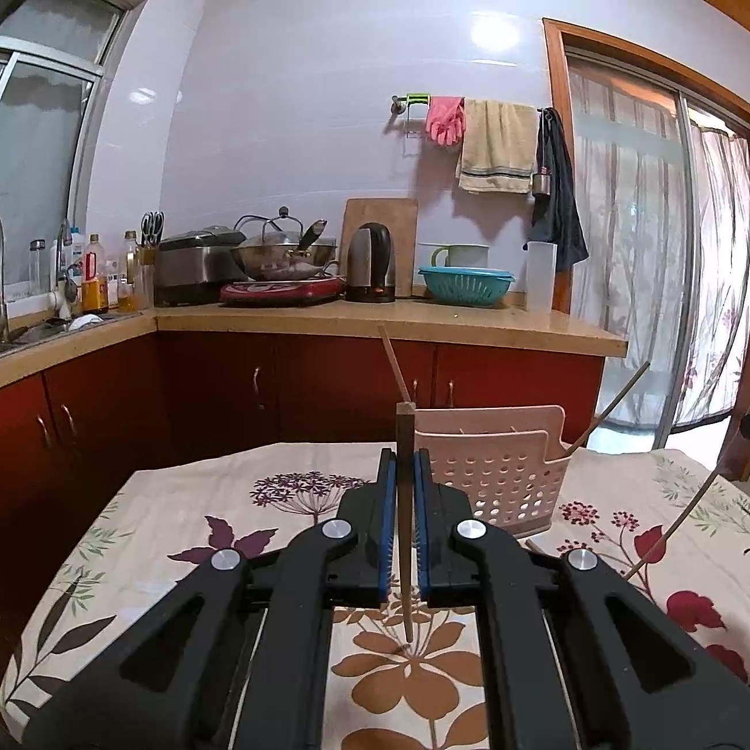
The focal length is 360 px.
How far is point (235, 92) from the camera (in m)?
1.051
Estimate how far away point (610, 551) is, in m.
0.332
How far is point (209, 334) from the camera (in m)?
0.749
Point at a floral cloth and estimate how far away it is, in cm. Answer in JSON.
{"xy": [211, 506], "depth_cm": 38.8}
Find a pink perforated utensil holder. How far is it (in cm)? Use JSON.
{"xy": [499, 457], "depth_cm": 33.1}
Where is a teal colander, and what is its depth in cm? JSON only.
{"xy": [477, 287], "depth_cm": 94.7}
